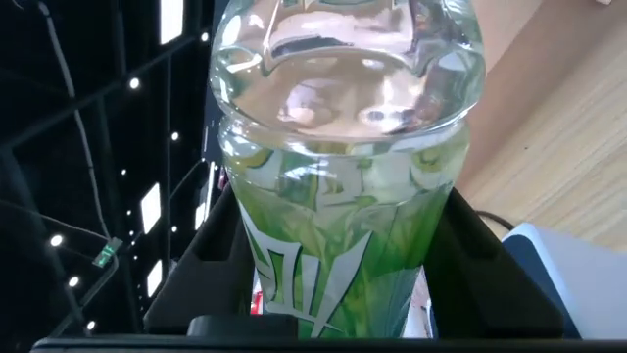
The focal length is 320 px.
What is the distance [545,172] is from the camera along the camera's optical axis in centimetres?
26.1

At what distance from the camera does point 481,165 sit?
362mm

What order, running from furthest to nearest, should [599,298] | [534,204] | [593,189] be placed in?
[534,204] > [593,189] > [599,298]

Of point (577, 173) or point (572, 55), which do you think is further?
point (572, 55)

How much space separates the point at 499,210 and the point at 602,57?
14.3 centimetres

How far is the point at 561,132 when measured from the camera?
260 millimetres

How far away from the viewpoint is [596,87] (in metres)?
0.243

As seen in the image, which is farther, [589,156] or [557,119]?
[557,119]

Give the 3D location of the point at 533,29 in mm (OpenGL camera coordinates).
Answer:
(239, 160, -349)

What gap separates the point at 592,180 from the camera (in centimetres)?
21.5

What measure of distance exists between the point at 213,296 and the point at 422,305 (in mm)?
279

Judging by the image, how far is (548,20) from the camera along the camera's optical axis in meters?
0.340

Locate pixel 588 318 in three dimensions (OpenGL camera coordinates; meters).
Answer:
(0.099, -0.051, -0.117)

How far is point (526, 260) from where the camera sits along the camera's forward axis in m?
0.152

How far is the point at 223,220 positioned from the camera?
92 millimetres

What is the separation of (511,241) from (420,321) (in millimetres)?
158

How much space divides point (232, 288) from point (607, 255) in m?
0.177

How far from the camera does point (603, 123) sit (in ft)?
0.735

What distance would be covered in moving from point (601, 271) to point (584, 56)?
0.216 metres

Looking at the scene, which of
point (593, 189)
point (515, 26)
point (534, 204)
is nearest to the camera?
point (593, 189)

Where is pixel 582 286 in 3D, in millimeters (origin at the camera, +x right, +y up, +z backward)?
(107, -43, -128)

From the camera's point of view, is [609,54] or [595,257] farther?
[609,54]

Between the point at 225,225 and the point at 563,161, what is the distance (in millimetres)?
267
